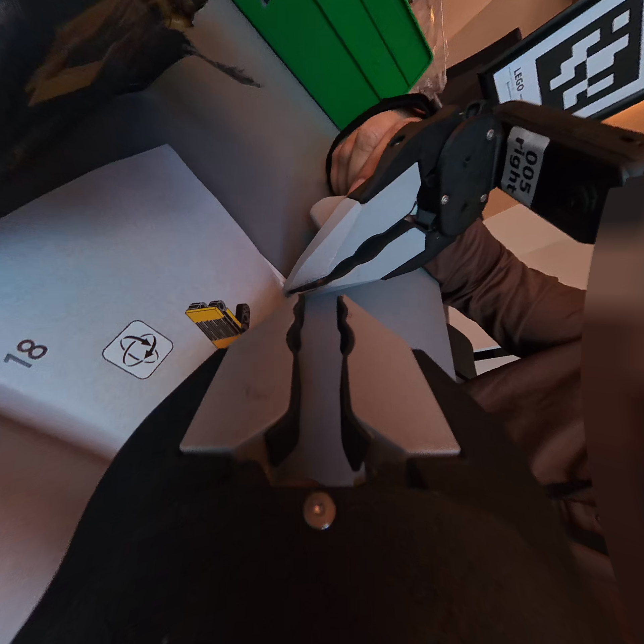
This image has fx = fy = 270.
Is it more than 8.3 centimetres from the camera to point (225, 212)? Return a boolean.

True

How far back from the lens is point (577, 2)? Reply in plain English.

Somewhere near 48.4 centimetres.

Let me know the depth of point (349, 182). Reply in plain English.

Looks like 20.8 centimetres.

